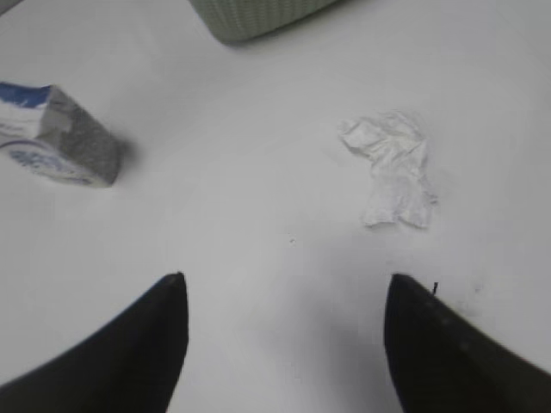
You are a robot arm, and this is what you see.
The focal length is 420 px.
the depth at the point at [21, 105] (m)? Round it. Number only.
0.26
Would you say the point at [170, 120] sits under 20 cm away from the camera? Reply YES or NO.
NO.
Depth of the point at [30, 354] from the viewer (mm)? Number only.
319
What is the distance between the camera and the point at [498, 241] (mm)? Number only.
319
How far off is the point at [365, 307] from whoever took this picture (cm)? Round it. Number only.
31
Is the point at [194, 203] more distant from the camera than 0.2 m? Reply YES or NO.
YES.
